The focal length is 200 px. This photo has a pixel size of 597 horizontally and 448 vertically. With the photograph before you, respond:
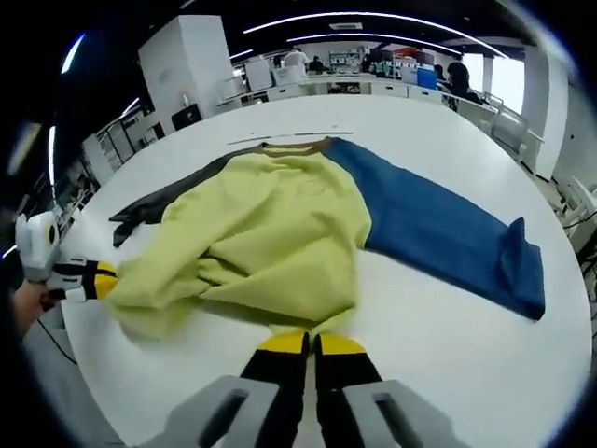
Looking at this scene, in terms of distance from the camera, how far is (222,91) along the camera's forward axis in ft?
5.82

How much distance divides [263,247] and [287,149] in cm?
24.4

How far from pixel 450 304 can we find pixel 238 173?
0.30 metres

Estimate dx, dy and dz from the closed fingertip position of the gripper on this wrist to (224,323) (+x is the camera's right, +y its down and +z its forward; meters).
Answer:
(-0.075, 0.009, 0.005)

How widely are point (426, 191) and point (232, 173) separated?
27.3cm

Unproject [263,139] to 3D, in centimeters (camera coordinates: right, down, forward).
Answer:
(-9.7, -22.3, 38.7)

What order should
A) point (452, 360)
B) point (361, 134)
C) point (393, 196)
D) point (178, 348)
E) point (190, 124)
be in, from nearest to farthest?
point (452, 360) → point (178, 348) → point (393, 196) → point (361, 134) → point (190, 124)

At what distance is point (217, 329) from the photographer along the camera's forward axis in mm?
130

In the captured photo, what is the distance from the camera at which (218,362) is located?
11.2 centimetres

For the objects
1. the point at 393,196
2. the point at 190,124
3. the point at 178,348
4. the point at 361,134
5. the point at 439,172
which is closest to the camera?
the point at 178,348

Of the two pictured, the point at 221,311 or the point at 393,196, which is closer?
the point at 221,311

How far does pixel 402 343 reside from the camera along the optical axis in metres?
0.11

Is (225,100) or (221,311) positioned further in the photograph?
(225,100)

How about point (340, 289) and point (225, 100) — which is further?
point (225, 100)

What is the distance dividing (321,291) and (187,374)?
12.6 cm

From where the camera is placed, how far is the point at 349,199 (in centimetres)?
19.6

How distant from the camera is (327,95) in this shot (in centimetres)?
71.7

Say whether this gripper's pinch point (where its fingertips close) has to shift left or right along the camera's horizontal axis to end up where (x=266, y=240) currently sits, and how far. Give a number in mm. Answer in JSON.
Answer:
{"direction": "left", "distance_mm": 39}

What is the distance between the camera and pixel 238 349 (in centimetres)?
11.9

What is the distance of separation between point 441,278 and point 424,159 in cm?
21.7

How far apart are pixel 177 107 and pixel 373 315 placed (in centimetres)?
307.2

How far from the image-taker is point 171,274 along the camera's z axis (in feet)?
0.36

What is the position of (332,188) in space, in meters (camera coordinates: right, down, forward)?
(0.028, -0.059, 0.215)

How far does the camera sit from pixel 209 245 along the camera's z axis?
0.448ft

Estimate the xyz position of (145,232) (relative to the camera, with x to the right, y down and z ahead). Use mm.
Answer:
(-257, -12, 236)

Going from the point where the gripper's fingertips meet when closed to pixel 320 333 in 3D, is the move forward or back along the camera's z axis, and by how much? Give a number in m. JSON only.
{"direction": "back", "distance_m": 0.020}

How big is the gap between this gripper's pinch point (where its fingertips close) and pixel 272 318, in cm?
3.6
